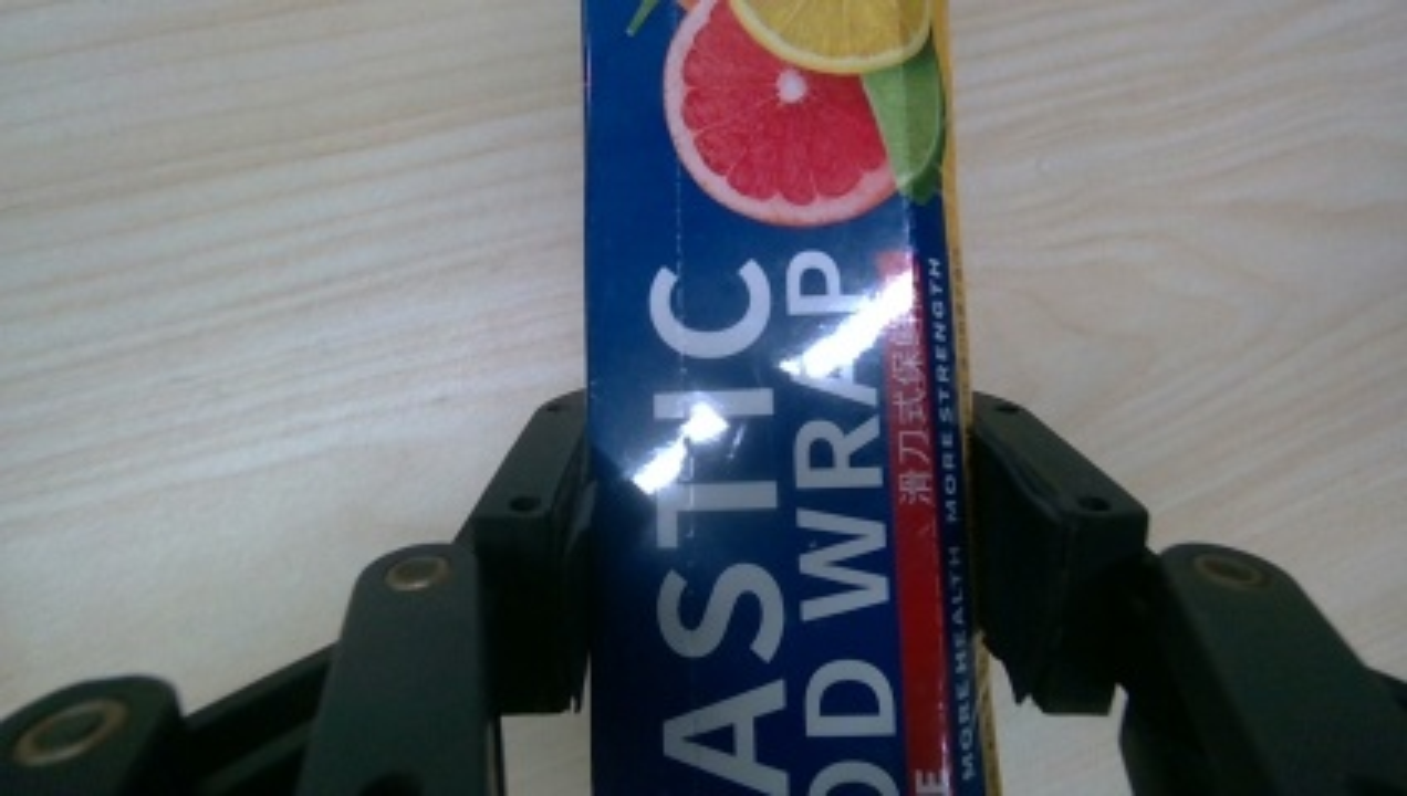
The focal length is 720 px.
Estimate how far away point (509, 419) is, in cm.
13.6
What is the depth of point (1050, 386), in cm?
15.3
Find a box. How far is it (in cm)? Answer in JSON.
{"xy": [788, 681], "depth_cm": 7.6}
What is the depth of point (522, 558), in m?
0.07
